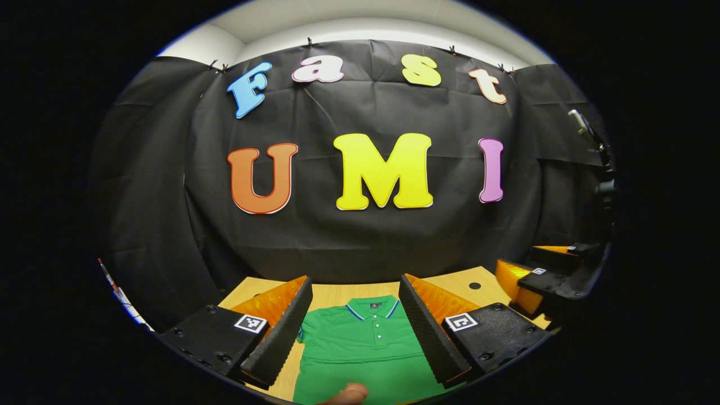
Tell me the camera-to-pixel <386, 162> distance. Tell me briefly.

Approximately 60.5 centimeters.

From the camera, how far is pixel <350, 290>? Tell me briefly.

I'd estimate 59.7 centimeters.

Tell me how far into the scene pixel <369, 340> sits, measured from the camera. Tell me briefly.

About 34.5 centimeters.

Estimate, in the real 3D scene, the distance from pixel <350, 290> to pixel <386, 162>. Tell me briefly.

Estimated: 54.0 centimeters.

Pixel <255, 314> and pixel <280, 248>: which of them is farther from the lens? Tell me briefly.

Pixel <280, 248> lies farther out.

